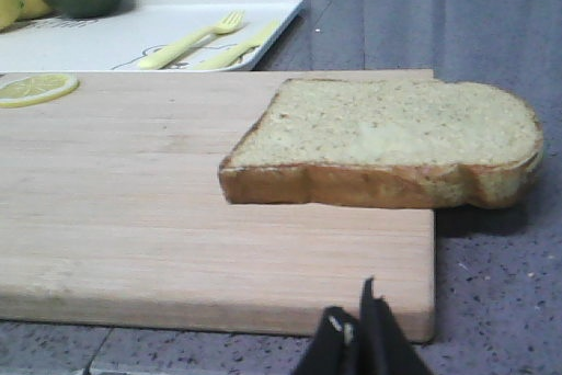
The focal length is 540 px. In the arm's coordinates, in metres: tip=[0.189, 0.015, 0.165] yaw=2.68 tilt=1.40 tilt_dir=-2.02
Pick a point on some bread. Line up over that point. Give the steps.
Bread: pixel (390, 144)
Going straight down, the gripper lands: below the image
Gap right in the image ≈ 0.015 m
Gap up in the image ≈ 0.145 m
Image right, in the arm's axes = (cos(yaw), sin(yaw)) = (cos(2.68), sin(2.68)) = (-0.895, 0.445)
Image up, in the arm's axes = (-sin(yaw), cos(yaw)) = (-0.445, -0.895)
Move = gap right × image right + gap up × image up = 0.015 × (-0.895, 0.445) + 0.145 × (-0.445, -0.895) = (-0.078, -0.123) m
Target = tip + move = (0.189, 0.015) + (-0.078, -0.123) = (0.111, -0.108) m
Length of the move = √((-0.078)² + (-0.123)²) = 0.146 m
Lined up before the move (within 0.02 m)? 0.146 ≥ 0.02, so no
